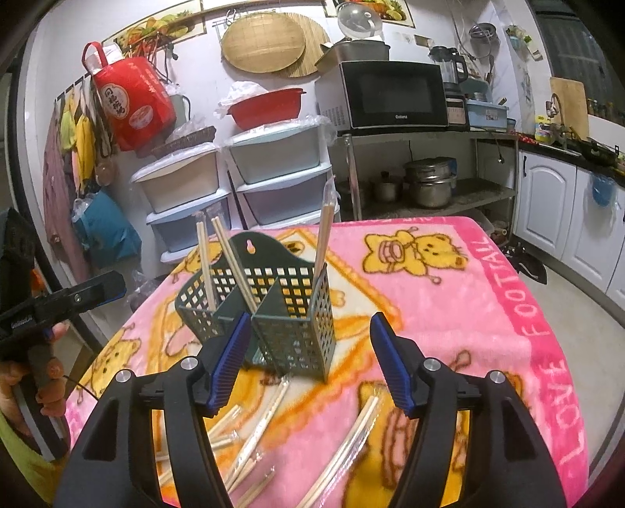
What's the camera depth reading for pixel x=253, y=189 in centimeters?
74.2 centimetres.
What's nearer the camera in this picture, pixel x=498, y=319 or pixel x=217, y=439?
Pixel x=217, y=439.
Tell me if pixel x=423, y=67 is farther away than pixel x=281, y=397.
Yes.
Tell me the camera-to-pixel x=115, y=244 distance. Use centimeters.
82.7 centimetres.
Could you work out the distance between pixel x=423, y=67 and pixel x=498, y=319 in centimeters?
85.1 centimetres.
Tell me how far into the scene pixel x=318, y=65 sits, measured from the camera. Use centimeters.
80.3 centimetres.
